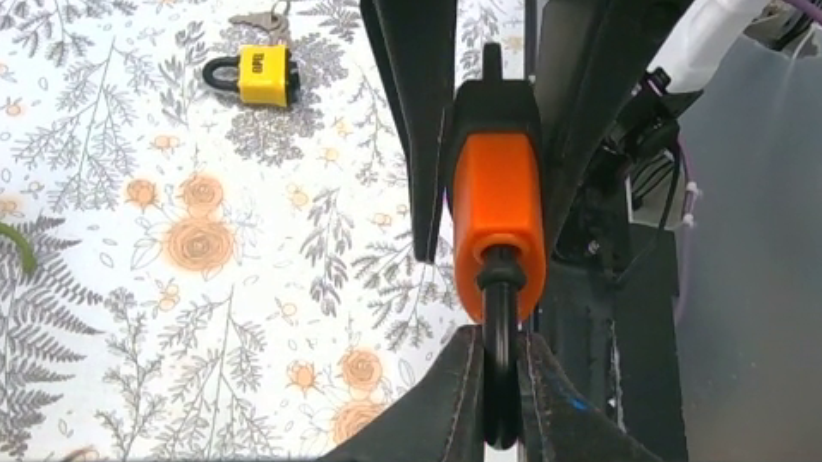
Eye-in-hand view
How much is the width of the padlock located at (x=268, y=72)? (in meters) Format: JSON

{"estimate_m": 0.044}

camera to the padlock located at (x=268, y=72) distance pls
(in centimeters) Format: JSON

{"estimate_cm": 50.8}

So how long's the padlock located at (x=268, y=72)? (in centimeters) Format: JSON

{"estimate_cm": 7.2}

